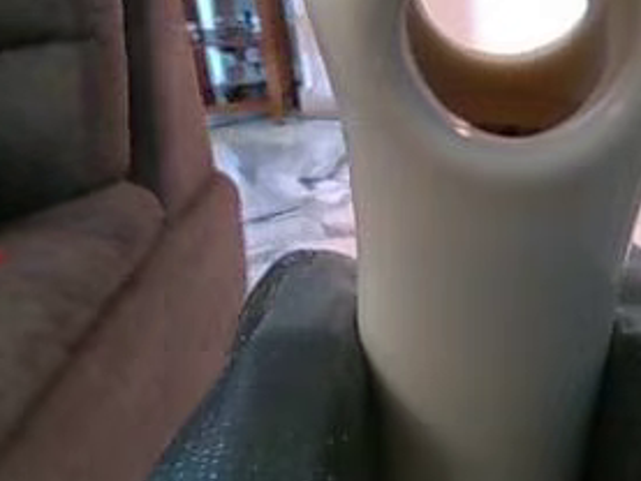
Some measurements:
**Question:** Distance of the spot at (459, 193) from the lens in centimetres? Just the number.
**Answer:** 6.3

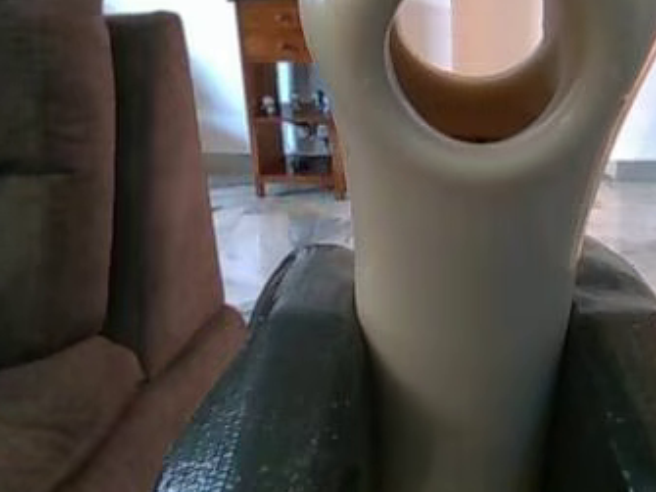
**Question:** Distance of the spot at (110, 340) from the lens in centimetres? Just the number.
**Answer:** 90.4

